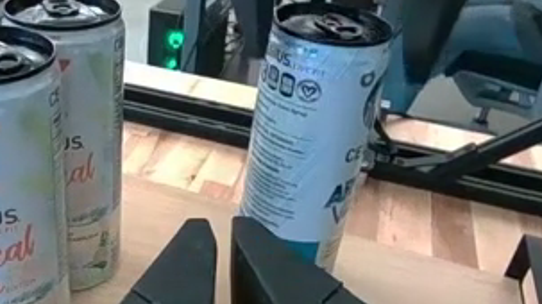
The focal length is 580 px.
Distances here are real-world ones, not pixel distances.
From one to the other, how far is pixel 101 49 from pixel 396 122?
652 mm

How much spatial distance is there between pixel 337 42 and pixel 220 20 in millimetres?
1988

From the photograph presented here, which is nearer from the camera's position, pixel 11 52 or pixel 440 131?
pixel 11 52

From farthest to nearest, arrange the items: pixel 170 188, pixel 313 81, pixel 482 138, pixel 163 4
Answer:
pixel 163 4, pixel 482 138, pixel 170 188, pixel 313 81

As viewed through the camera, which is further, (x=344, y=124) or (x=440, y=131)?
(x=440, y=131)

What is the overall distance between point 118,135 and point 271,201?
84mm

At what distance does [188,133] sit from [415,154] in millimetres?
288

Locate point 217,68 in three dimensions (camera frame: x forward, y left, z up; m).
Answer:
(2.394, 0.226, 0.343)

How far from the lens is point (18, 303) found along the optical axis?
23.6 cm

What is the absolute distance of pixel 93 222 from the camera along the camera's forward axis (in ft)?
0.951

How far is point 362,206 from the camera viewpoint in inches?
26.99

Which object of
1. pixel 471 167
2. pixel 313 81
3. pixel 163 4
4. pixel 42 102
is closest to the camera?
pixel 42 102

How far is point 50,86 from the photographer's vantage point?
0.203 meters

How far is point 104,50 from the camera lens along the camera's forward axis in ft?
0.830

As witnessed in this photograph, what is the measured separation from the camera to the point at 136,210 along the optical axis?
38.5 cm

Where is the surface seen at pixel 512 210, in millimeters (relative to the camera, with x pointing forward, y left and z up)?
(725, -271, -67)

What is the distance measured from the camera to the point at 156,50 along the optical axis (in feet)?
7.557

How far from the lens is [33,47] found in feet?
0.694

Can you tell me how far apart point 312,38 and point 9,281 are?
0.163 meters

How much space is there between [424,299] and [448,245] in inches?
11.94

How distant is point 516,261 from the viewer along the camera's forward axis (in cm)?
38.1

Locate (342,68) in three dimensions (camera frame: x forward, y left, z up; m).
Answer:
(0.258, -0.029, 0.036)

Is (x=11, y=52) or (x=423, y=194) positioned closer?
(x=11, y=52)
